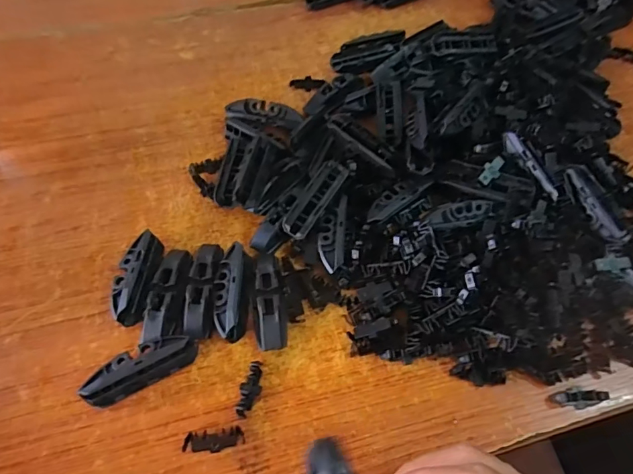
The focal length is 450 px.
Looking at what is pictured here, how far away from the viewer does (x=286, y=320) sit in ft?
1.027

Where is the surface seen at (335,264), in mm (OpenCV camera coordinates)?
(14, 20, 324)

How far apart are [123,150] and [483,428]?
14.20 inches

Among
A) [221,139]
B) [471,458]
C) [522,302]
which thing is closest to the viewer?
[471,458]

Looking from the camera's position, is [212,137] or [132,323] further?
[212,137]

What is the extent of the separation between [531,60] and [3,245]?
479mm

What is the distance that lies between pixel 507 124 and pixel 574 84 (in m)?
0.109

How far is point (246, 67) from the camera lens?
0.473 meters

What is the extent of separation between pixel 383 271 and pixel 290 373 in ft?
0.317

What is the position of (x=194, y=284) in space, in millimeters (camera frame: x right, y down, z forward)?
(-85, 33, 314)

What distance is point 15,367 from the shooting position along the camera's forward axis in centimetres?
29.6

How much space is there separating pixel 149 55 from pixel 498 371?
44.6cm

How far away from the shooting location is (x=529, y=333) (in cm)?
31.1

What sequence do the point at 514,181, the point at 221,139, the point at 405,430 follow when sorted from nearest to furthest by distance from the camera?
the point at 405,430 → the point at 514,181 → the point at 221,139

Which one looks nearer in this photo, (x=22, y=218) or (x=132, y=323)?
(x=132, y=323)

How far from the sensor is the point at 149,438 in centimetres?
27.7

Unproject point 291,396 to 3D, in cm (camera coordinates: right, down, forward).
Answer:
(-1.6, 10.3, 29.3)

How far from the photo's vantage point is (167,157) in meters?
0.401

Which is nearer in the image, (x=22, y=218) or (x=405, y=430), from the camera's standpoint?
(x=405, y=430)

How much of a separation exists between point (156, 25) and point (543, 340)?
19.33 inches

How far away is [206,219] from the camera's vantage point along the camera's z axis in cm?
36.6

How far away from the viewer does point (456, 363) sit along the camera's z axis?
12.03 inches

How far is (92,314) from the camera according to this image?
31.8cm
